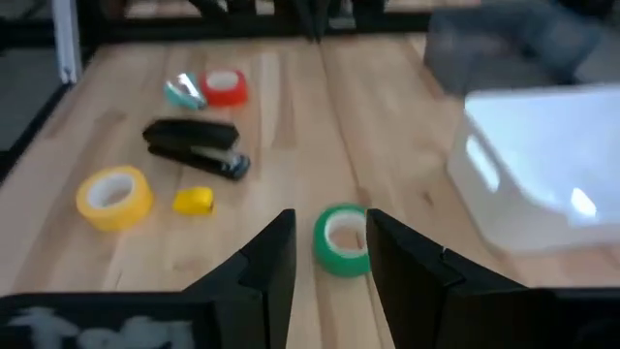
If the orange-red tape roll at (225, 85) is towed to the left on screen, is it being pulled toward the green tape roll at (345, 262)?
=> No.
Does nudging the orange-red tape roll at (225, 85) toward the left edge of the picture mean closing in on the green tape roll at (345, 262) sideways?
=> No.
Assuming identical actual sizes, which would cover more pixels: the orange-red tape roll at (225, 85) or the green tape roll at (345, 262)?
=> The green tape roll.
